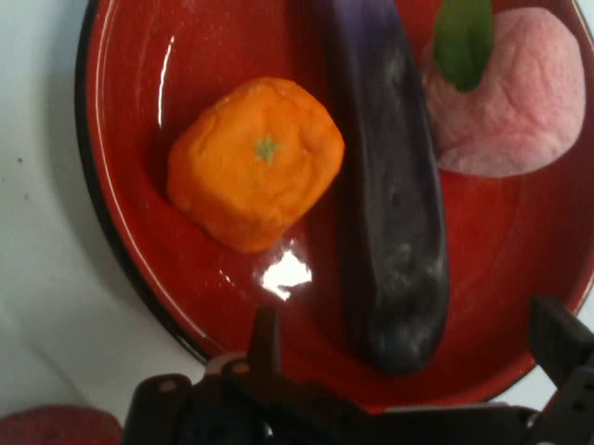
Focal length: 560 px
the on-screen vertical direction for getting the pink peach to the long dark eggplant is down
To be horizontally centred in the photo, the pink peach would need to move left.
Measured against the pink peach, the long dark eggplant falls to the left in the image.
In the photo, the orange fruit at <255, 162> appears, relative to the long dark eggplant, more to the left.
